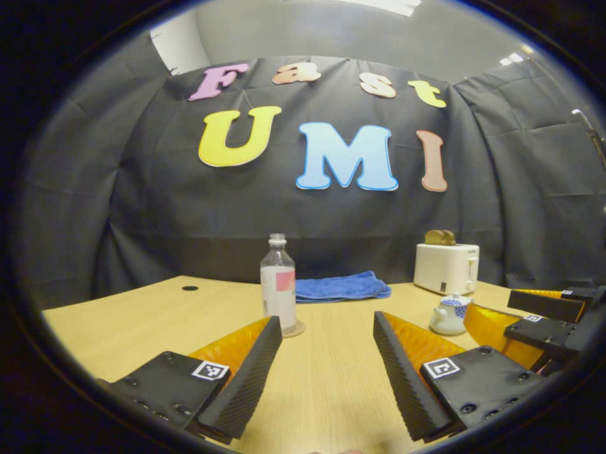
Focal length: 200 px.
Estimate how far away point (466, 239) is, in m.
0.76
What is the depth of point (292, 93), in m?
0.74
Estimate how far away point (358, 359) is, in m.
0.26
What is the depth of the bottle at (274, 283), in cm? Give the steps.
True size ~ 6.0 cm
Edge pixels: (261, 284), (295, 283)
Apparent size = sqrt((295 - 261)**2 + (284 - 283)**2) = 34 px
Depth = focal length * true size / apparent size = 200 * 6.0 / 34 = 35.3 cm
